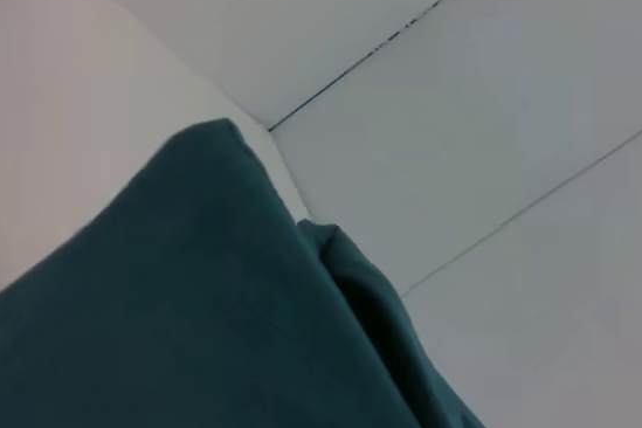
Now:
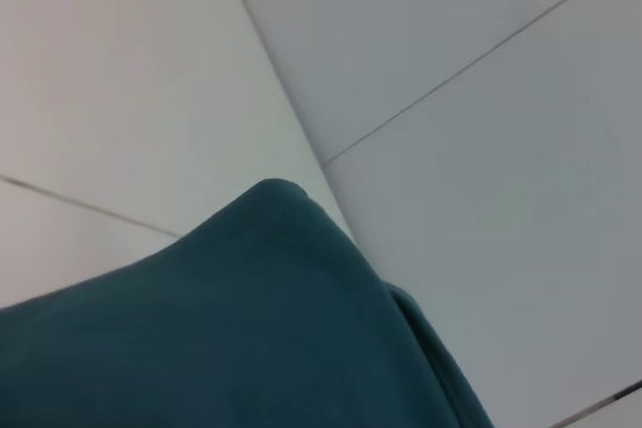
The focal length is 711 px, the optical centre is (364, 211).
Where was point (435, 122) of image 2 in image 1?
[461, 283]
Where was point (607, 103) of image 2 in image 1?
[608, 270]
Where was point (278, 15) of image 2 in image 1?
[322, 189]
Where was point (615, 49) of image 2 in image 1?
[612, 225]
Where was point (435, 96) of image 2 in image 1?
[460, 261]
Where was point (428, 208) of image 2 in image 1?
[458, 361]
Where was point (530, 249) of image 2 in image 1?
[550, 400]
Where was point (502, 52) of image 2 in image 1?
[515, 224]
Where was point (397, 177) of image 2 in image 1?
[429, 332]
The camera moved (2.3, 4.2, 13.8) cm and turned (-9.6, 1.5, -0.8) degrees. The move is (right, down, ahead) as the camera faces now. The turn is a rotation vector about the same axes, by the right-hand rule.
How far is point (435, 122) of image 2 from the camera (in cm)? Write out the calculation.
In image 1: (461, 283)
Lens distortion: small
Corrected for the turn = (461, 283) rotated by (9.6, -1.5, 0.8) degrees = (442, 165)
Disparity in y = 165 - 122 = 43 px
Pixels from centre = 165 - 211 = -46 px
Depth = (focal length * move down - pixels from centre * move ahead) / disparity = (711 * 4.2 - (-46) * 13.8) / 43 = (2986.2 - (-634.8)) / 43 = 3621 / 43 = 84.2 cm
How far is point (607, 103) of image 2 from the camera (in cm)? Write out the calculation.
In image 1: (608, 270)
Lens distortion: small
Corrected for the turn = (608, 270) rotated by (9.6, -1.5, 0.8) degrees = (587, 154)
Disparity in y = 154 - 103 = 51 px
Pixels from centre = 154 - 211 = -57 px
Depth = (focal length * move down - pixels from centre * move ahead) / disparity = (711 * 4.2 - (-57) * 13.8) / 51 = (2986.2 - (-786.6)) / 51 = 3772.8 / 51 = 74.0 cm
